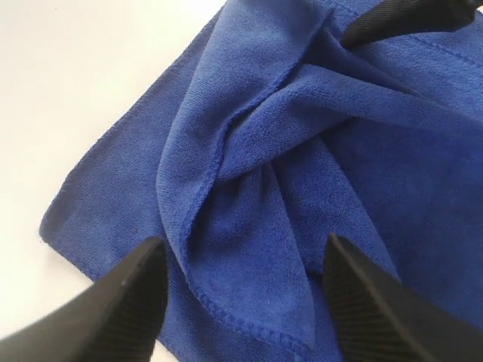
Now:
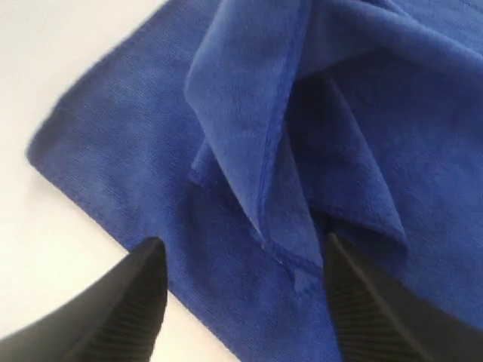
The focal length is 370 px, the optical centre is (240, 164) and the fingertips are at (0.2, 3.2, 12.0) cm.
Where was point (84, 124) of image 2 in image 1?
[91, 198]
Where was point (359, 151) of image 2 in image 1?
[352, 208]
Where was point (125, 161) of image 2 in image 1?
[131, 232]
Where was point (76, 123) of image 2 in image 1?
[84, 197]
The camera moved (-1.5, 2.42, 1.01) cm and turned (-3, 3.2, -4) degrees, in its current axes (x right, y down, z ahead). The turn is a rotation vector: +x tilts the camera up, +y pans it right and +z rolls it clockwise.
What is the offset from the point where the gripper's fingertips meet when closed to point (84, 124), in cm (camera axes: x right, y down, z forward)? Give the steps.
Same point in image 1: (91, 198)
Lens distortion: small
With the camera's turn undone = (91, 198) rotated by (3, -3.2, 4) degrees = (65, 168)
Disparity in y = 168 - 124 = 44 px
Pixels from centre = 168 - 164 = 4 px
Depth = (focal length * move down - pixels from centre * move ahead) / disparity = (370 * 2.42 - 4 * 1.01) / 44 = (895.4 - 4.04) / 44 = 891.36 / 44 = 20.3 cm
Right of the camera = (x - centre x) * depth / focal length = (84 - 240) * 20.3 / 370 = -8.6 cm
Down from the camera = (y - centre y) * depth / focal length = (124 - 164) * 20.3 / 370 = -2.2 cm
Offset = (right, down, depth) - fingertips = (-8.6, -2.2, 20.3) - (0.2, 3.2, 12.0) = (-8.8, -5.4, 8.3) cm
Between the fingers? no
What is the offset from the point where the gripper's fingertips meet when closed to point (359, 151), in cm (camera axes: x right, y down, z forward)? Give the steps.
Same point in image 1: (352, 208)
Lens distortion: small
With the camera's turn undone = (352, 208) rotated by (3, -3.2, 4) degrees = (327, 195)
Disparity in y = 195 - 151 = 44 px
Pixels from centre = 195 - 164 = 31 px
Depth = (focal length * move down - pixels from centre * move ahead) / disparity = (370 * 2.42 - 31 * 1.01) / 44 = (895.4 - 31.31) / 44 = 864.09 / 44 = 19.6 cm
Right of the camera = (x - centre x) * depth / focal length = (359 - 240) * 19.6 / 370 = 6.3 cm
Down from the camera = (y - centre y) * depth / focal length = (151 - 164) * 19.6 / 370 = -0.7 cm
Offset = (right, down, depth) - fingertips = (6.3, -0.7, 19.6) - (0.2, 3.2, 12.0) = (6.1, -3.9, 7.6) cm
Between the fingers? no
